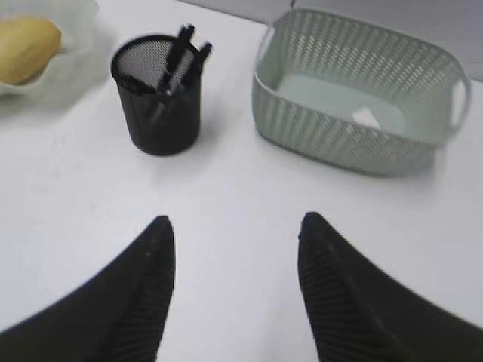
To aim the TCP right at the mango, is that up or down in the image? Format: JSON
Answer:
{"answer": "up"}
How far is the pale grey-green basket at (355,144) from my fingertips (cm)? Format: JSON
Answer:
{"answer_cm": 24.7}
Is the mango further left than the gripper is? Format: JSON
Answer:
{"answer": true}
Along the line the hand is pointing, how far ahead of the fingertips does the mango lie (cm)? Format: JSON
Answer:
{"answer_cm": 30.9}
